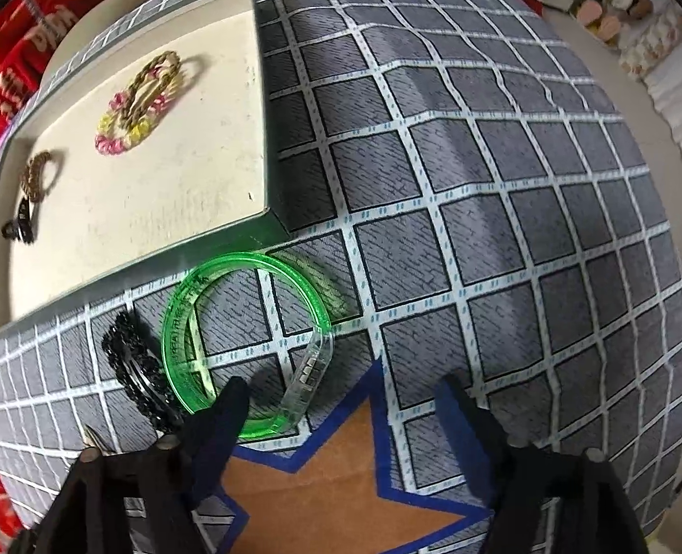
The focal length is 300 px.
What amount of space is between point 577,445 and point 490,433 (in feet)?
0.324

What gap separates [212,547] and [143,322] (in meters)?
0.128

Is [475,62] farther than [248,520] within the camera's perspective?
Yes

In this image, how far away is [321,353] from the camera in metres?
0.114

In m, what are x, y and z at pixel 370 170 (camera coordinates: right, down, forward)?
(0.013, -0.046, 0.123)

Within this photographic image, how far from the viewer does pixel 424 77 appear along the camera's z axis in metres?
0.128

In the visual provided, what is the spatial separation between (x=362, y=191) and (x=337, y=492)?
0.129 meters

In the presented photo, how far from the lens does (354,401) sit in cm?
11.1

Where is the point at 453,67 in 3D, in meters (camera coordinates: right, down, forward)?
(0.061, -0.118, 0.128)

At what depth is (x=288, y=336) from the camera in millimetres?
116

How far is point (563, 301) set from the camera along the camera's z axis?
0.109 meters

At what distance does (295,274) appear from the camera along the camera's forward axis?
11.3 cm

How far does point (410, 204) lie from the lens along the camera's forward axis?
0.392ft

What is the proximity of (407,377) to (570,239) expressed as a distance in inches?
4.04

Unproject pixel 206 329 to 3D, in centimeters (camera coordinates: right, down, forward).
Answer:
(-5.8, 2.1, 11.8)

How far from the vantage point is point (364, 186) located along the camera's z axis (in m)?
0.122

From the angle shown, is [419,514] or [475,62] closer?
[419,514]

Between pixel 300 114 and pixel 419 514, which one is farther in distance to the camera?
pixel 300 114

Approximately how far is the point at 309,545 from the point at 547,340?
0.148 meters

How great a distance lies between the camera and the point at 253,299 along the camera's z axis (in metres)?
0.118

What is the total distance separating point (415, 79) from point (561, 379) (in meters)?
0.163
